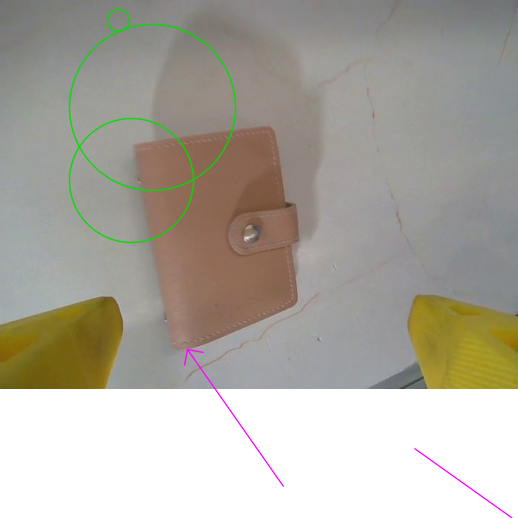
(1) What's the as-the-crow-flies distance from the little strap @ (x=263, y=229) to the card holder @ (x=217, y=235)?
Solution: In the real scene, the little strap @ (x=263, y=229) and the card holder @ (x=217, y=235) are separated by 2.4 centimetres, point to point.
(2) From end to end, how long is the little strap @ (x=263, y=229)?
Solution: The estimate for the length of the little strap @ (x=263, y=229) is 4.0 centimetres.
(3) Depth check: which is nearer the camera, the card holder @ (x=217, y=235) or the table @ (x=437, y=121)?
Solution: Comparing the card holder @ (x=217, y=235) with the table @ (x=437, y=121), the nearer to the camera is the card holder.
